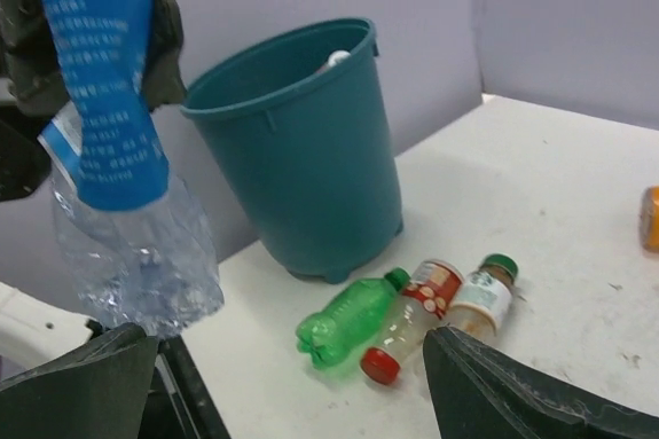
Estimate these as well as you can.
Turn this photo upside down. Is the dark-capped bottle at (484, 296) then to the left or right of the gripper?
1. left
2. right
1
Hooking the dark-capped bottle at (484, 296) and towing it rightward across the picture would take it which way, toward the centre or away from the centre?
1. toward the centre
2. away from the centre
2
